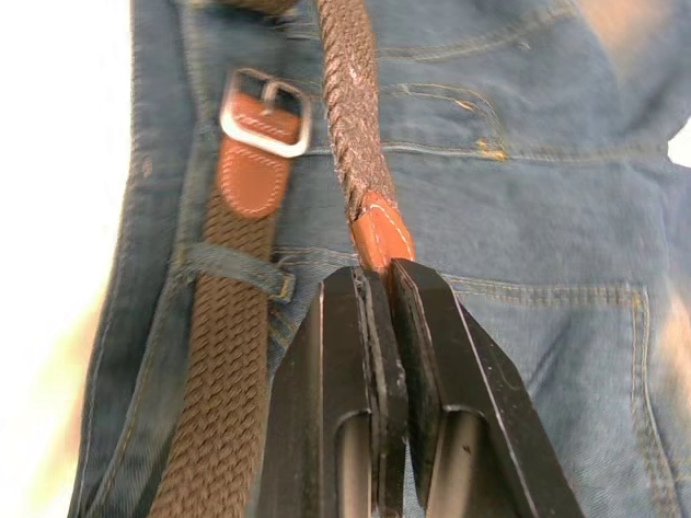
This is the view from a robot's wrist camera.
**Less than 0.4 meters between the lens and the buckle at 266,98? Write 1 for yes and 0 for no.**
1

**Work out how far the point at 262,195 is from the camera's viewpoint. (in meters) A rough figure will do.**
0.19

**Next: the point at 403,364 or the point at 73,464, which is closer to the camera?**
point at 403,364

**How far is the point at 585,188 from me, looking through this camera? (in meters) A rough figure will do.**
0.26

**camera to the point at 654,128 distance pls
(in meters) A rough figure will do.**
0.30

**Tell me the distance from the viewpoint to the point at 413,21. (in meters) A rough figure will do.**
0.28

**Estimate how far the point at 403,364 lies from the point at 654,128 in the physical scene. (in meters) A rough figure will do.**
0.33

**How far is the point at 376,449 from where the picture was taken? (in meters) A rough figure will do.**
0.06

